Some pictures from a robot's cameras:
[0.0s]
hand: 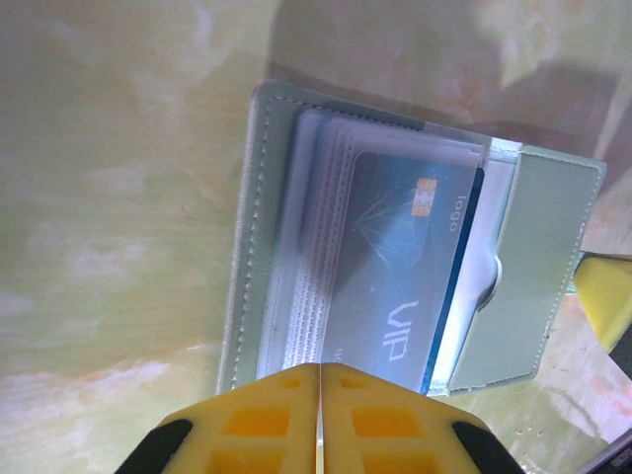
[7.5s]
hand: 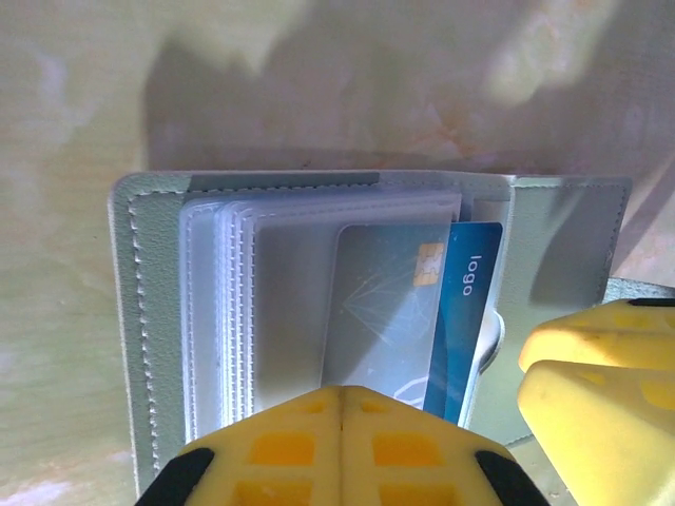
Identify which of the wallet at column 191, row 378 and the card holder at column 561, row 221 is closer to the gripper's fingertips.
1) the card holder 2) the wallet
2) the wallet
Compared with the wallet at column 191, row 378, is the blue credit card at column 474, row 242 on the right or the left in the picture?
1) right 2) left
1) right
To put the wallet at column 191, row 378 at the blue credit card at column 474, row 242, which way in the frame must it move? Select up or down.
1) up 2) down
1) up
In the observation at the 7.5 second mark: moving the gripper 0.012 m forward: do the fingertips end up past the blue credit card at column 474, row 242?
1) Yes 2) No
2) No
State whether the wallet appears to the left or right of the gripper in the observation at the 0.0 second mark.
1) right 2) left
1) right
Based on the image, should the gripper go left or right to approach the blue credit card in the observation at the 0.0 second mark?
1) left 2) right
2) right
